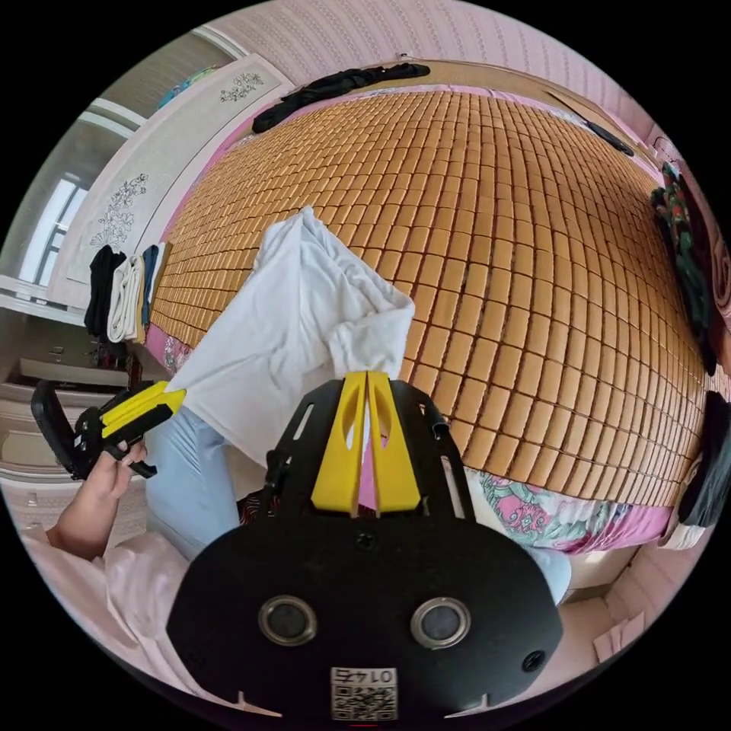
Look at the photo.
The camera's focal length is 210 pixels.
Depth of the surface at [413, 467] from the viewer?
6.7 cm
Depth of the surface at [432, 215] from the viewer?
19.5 cm
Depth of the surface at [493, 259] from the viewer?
17.0 cm
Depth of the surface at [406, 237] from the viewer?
20.3 cm
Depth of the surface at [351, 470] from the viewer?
6.7 cm
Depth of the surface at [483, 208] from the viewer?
17.8 cm
